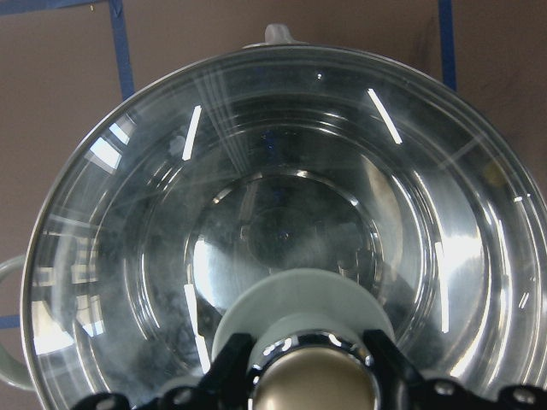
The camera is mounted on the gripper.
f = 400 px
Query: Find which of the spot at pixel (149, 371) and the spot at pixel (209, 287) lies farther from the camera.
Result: the spot at pixel (209, 287)
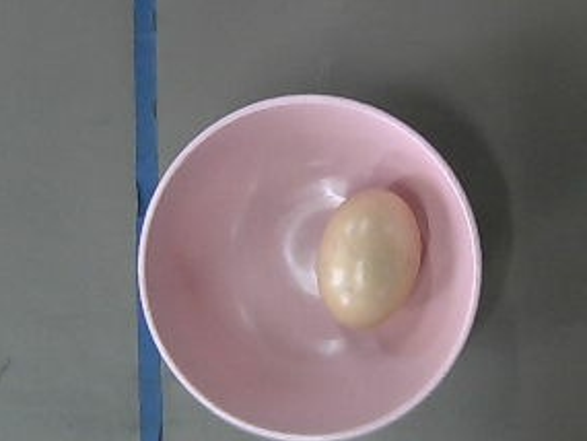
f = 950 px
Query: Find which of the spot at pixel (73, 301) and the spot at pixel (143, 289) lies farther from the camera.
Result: the spot at pixel (73, 301)
